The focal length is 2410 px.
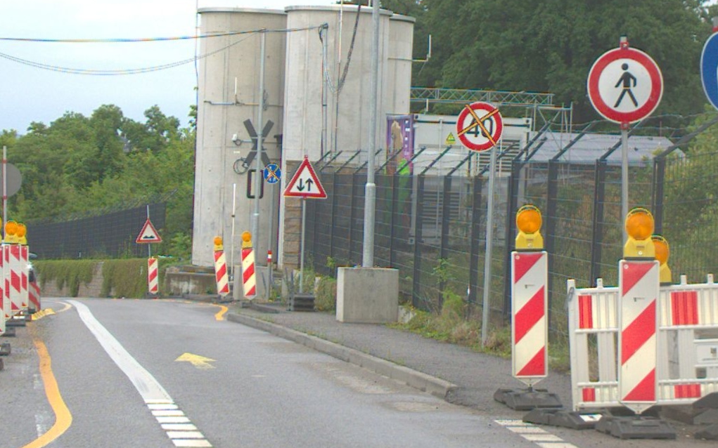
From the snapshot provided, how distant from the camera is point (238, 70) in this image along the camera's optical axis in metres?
75.8

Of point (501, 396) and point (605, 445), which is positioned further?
point (501, 396)

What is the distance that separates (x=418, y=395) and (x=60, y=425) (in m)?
3.98

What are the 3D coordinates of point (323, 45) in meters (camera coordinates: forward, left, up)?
(73.29, 1.07, 5.38)

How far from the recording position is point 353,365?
25.5 m

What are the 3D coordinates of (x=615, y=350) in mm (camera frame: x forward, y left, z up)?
(21361, -2261, -1109)

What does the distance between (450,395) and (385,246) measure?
1684 centimetres

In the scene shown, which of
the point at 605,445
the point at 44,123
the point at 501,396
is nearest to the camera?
the point at 605,445

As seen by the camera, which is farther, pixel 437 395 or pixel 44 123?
pixel 44 123

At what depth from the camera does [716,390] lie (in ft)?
59.9

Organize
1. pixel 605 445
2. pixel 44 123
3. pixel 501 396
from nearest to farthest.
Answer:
pixel 605 445 → pixel 501 396 → pixel 44 123

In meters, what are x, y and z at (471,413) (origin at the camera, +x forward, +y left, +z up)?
(19.18, -0.89, -1.50)

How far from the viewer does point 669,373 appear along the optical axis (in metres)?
17.6

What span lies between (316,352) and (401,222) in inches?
521

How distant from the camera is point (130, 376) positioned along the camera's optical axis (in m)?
23.2

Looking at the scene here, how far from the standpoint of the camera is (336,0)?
73.0 metres

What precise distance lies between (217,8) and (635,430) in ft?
197

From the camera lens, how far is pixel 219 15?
76.9 meters

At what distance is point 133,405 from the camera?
64.4 feet

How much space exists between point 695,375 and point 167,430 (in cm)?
418

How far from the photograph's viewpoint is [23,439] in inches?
649

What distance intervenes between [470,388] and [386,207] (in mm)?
21499

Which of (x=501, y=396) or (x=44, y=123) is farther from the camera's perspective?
(x=44, y=123)
